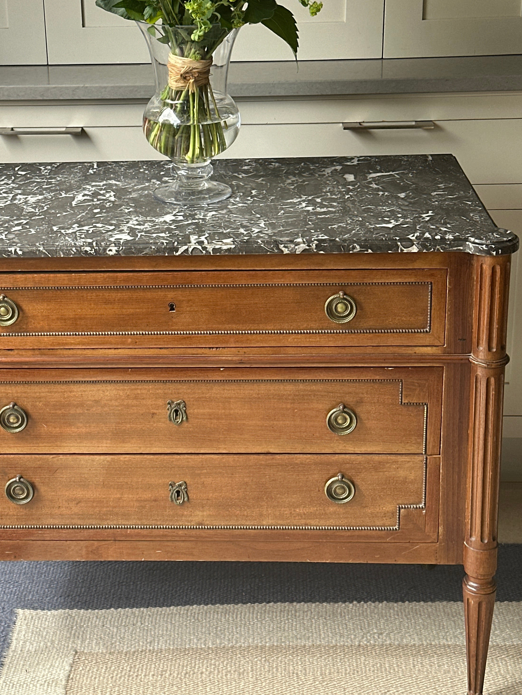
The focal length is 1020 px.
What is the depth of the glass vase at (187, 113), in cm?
176.4
